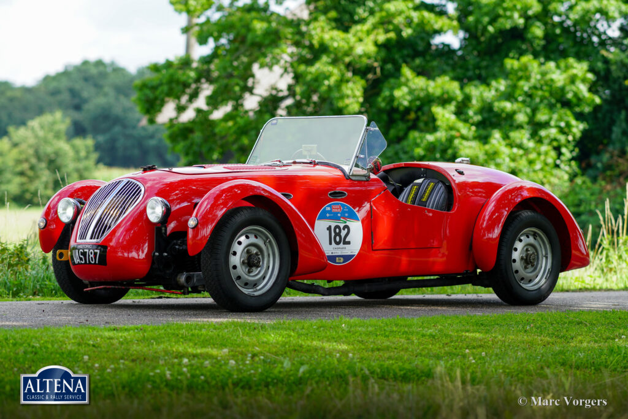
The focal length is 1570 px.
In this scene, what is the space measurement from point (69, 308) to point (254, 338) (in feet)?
16.5

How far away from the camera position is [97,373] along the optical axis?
7723 millimetres

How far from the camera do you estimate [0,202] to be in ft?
84.5

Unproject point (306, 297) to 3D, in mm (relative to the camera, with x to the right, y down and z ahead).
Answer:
(-93, 1162, 20781)

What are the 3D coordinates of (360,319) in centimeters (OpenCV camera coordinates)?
(37, 88, 1256)

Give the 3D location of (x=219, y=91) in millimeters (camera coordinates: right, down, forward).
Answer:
(-2924, -3653, 48406)

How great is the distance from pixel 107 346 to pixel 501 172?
1009 cm

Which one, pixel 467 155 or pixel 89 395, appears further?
pixel 467 155

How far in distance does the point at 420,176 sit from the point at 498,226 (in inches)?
71.3

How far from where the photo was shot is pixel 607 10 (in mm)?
44062

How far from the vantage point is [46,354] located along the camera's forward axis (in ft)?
28.1

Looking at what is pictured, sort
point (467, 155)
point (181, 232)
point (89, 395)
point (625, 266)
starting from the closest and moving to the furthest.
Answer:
1. point (89, 395)
2. point (181, 232)
3. point (625, 266)
4. point (467, 155)

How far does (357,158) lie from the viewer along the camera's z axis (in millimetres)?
16328

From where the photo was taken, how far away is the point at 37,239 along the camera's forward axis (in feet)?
79.0

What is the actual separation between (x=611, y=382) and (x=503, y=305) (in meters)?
8.88

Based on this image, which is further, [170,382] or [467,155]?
[467,155]

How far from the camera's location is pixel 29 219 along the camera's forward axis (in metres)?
46.7

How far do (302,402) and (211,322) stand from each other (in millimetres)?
4963

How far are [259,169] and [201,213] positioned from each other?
8.12 ft

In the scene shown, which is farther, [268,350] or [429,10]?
[429,10]

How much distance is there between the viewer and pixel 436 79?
4409cm

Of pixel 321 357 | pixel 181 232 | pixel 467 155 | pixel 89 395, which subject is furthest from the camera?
pixel 467 155

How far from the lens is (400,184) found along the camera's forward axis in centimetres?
1864
